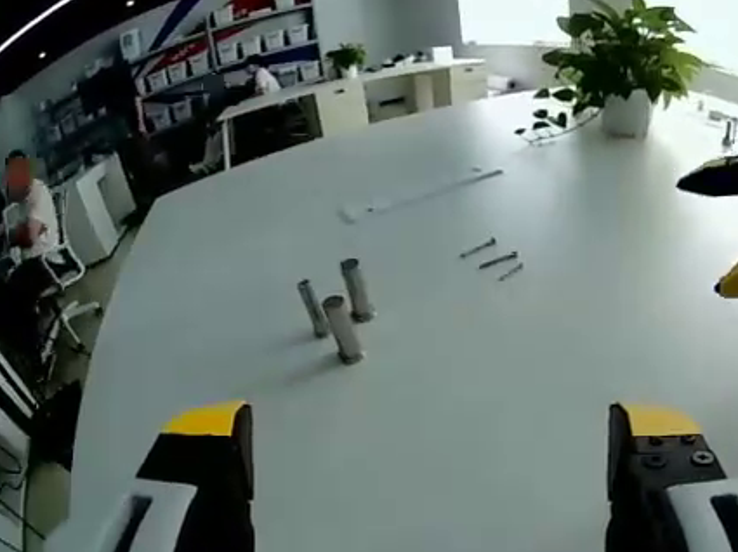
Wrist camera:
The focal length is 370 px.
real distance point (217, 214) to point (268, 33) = 4.87 m
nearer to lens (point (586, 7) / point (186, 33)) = point (586, 7)
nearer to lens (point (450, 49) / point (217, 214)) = point (217, 214)
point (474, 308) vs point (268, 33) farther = point (268, 33)
